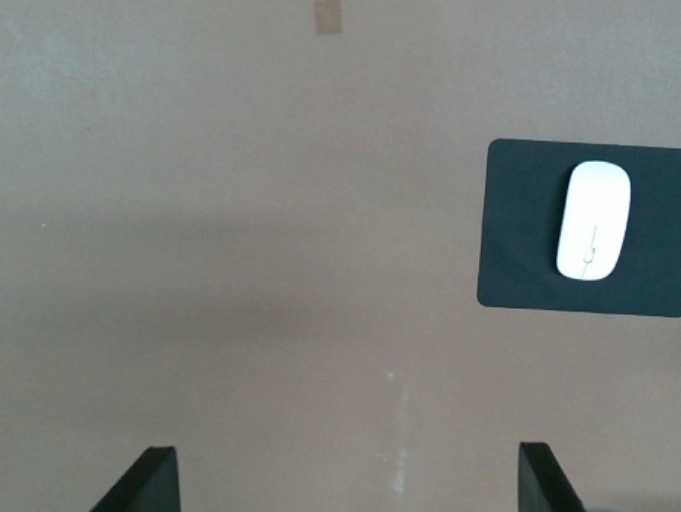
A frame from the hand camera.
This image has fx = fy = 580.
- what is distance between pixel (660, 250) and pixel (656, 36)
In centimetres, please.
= 19.9
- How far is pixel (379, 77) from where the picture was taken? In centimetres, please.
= 52.8
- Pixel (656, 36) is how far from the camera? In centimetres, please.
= 49.1
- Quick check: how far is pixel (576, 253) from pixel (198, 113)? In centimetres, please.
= 37.9
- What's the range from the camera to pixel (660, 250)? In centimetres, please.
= 53.0
